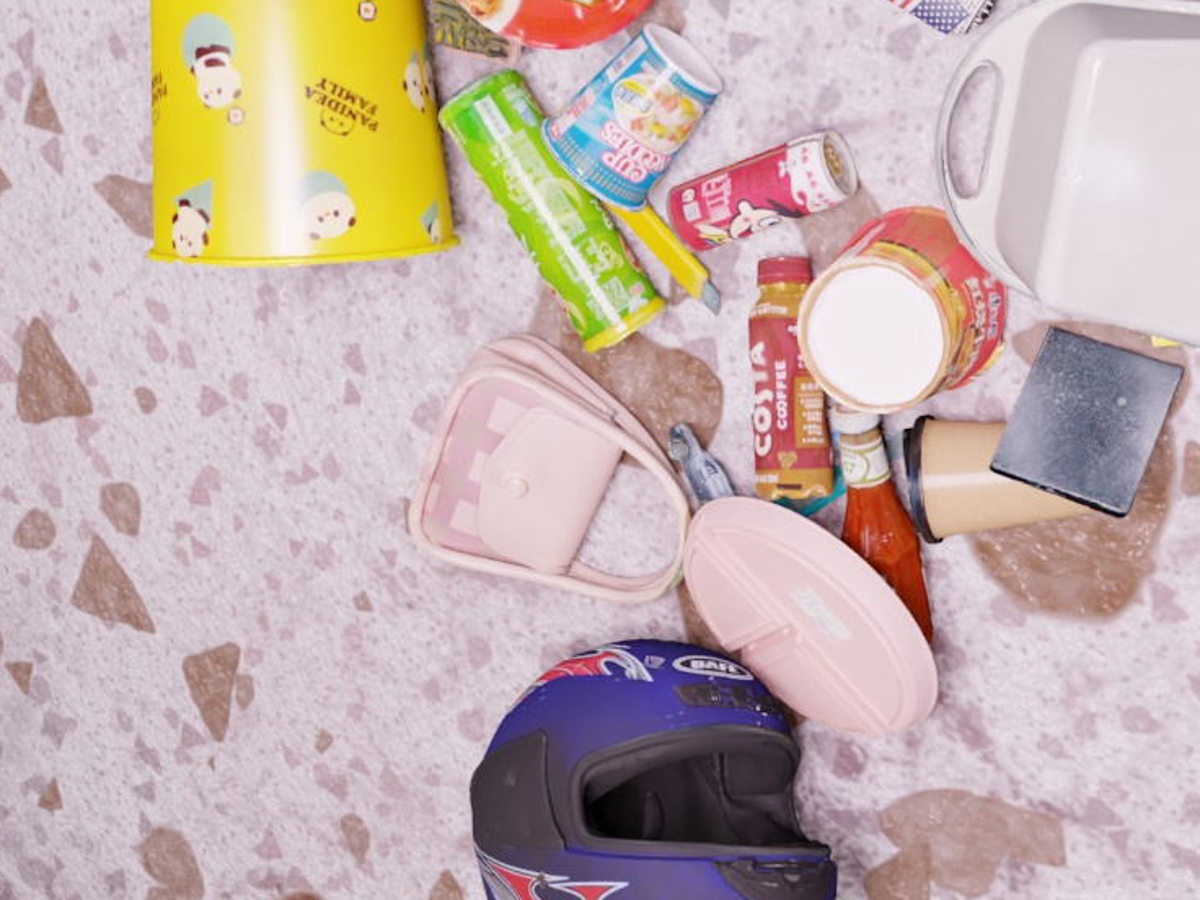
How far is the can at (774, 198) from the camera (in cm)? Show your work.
Edges: (669, 224), (853, 160)
Actual span across the line of sight ≈ 14.0 cm
Span in the image = √((853 − 669)² + (224 − 160)²) = 195 px
Focal length ≈ 1500 px
Depth = focal length × actual span ÷ span in the image = 1500 × 14.0 ÷ 195 = 107.7 cm
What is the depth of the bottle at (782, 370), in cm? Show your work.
Edges: (782, 257), (797, 509)
Actual span across the line of sight ≈ 18.4 cm
Span in the image = √((797 − 782)² + (509 − 257)²) = 252 px
Depth = focal length × actual span ÷ span in the image = 1500 × 18.4 ÷ 252 = 109.5 cm
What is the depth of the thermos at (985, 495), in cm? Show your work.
Edges: (911, 510), (1092, 511)
Actual span across the line of sight ≈ 12.7 cm
Span in the image = √((1092 − 911)² + (511 − 510)²) = 181 px
Depth = focal length × actual span ÷ span in the image = 1500 × 12.7 ÷ 181 = 105.2 cm
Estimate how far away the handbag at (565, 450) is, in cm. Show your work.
Edges: (432, 434), (690, 520)
Actual span across the line of sight ≈ 22.1 cm
Span in the image = √((690 − 432)² + (520 − 434)²) = 272 px
Depth = focal length × actual span ÷ span in the image = 1500 × 22.1 ÷ 272 = 121.9 cm
